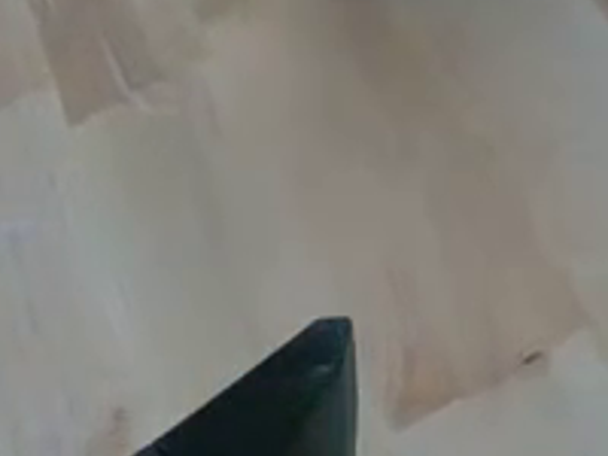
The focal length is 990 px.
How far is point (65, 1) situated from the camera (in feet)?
0.989

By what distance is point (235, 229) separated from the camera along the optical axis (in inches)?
9.32

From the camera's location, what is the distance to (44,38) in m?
0.296

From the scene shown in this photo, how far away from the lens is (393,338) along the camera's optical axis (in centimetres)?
20.7

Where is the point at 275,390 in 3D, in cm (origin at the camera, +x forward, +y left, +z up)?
(8.8, 0.2, -1.4)

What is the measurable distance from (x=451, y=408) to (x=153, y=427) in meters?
0.065

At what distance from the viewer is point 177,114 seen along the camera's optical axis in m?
0.262

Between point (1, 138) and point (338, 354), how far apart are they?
0.205m

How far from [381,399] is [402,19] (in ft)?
0.337

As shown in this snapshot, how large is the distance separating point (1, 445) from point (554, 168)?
0.137 metres

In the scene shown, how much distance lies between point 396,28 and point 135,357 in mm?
103

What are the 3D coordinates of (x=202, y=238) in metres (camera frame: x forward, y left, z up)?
(0.239, 0.023, -0.002)

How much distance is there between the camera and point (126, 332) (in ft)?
0.762

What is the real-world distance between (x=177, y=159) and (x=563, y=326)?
109 millimetres

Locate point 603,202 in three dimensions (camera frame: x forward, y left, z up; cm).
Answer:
(20.6, -6.5, 0.6)

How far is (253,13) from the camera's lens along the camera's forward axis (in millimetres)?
273

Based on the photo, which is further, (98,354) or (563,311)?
(98,354)

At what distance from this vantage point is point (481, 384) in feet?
0.640

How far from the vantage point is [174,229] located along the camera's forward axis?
0.243m
